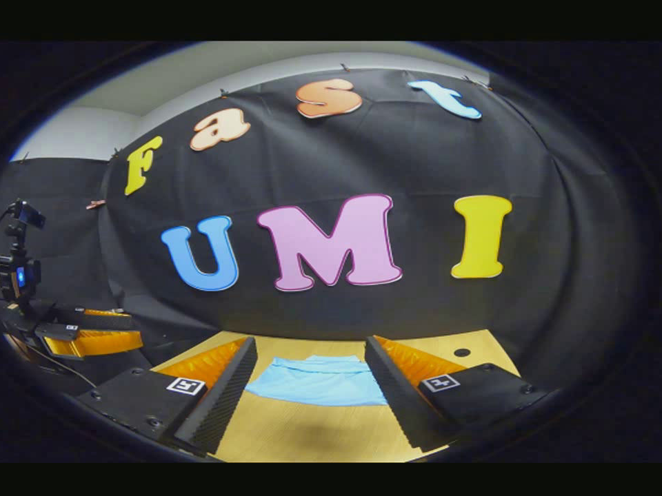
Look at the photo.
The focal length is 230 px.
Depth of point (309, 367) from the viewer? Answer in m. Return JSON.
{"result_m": 0.606}
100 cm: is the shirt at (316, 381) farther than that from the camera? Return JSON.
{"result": false}
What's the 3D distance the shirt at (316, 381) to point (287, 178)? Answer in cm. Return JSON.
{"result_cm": 66.6}
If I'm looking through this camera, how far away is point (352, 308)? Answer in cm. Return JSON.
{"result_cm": 64.1}
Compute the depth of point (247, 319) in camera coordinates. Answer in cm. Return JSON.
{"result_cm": 70.9}
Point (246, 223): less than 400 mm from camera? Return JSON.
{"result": false}
